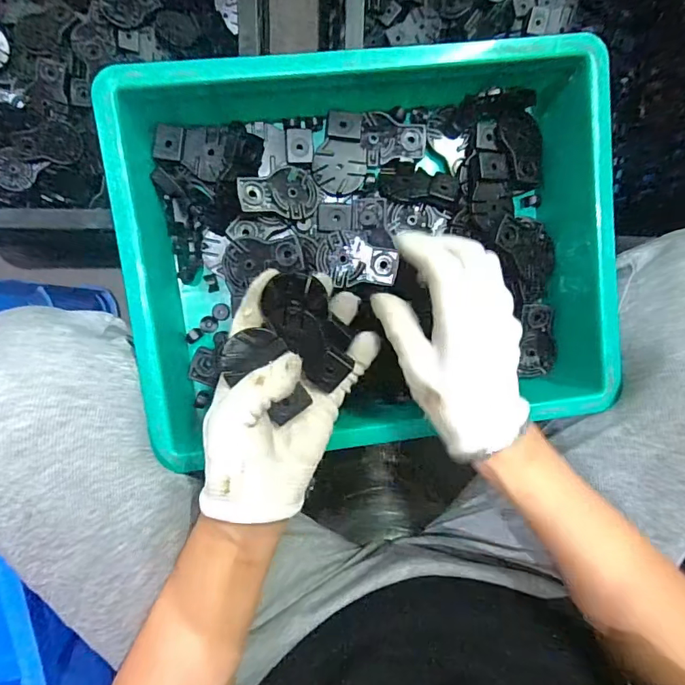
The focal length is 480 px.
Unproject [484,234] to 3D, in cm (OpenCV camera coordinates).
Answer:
(11.3, -8.6, 37.8)

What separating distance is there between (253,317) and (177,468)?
12.0cm

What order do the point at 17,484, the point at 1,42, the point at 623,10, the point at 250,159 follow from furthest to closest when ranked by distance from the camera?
1. the point at 623,10
2. the point at 1,42
3. the point at 250,159
4. the point at 17,484

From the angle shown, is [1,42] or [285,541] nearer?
[285,541]

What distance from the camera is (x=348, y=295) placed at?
32.1cm

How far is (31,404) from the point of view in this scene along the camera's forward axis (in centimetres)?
25.6

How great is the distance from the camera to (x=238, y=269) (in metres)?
0.359

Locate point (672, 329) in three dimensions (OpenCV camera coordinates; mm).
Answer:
(224, -9, 323)

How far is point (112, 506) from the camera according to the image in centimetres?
27.7

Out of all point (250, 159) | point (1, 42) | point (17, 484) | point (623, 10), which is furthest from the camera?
point (623, 10)

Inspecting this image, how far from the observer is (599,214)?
1.119 feet

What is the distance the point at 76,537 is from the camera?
27.1 centimetres

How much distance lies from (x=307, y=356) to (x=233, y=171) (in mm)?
165

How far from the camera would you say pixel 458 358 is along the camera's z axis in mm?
289

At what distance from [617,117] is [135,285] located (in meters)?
0.549

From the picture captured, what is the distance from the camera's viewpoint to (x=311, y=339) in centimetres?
30.5

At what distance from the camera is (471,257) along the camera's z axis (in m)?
0.295

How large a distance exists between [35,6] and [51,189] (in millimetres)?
176

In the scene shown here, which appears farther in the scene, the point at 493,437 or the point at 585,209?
the point at 585,209

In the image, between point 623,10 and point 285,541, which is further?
point 623,10

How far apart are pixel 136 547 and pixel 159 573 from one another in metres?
0.030

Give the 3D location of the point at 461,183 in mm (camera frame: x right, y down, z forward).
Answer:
(96, -128, 383)

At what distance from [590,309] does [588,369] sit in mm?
47
